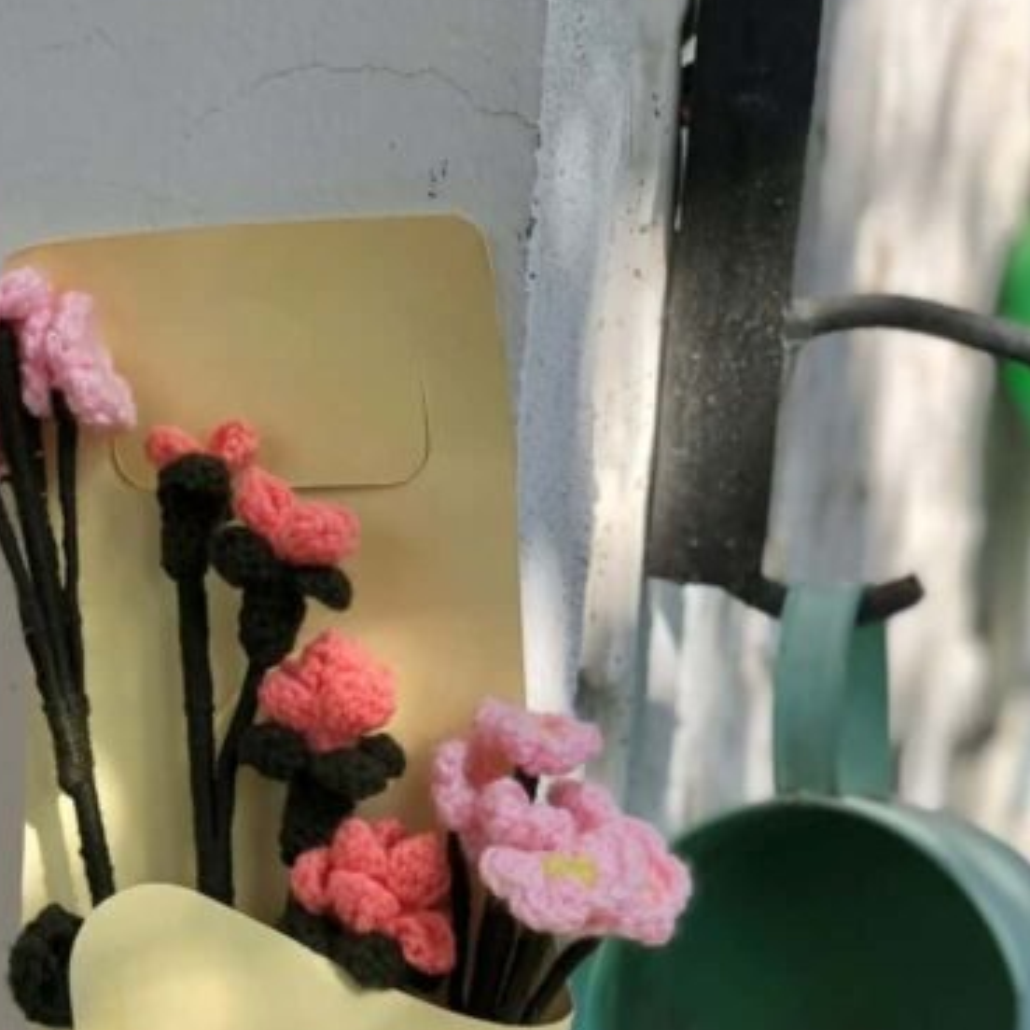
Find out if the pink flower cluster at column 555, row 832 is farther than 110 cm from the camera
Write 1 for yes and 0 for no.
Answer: 0
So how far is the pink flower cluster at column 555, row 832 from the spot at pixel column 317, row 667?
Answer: 7.1 cm
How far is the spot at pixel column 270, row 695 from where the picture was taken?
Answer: 85.2 cm
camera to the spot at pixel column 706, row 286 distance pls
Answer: 96.5 cm
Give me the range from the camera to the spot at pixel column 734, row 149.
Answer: 95.0 cm
